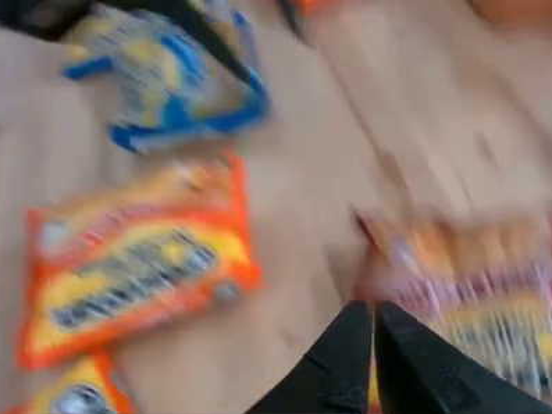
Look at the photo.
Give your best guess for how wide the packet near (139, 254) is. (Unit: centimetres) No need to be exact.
12 cm or so.

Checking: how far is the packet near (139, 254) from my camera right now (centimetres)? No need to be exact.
Roughly 25 cm from the viewpoint.

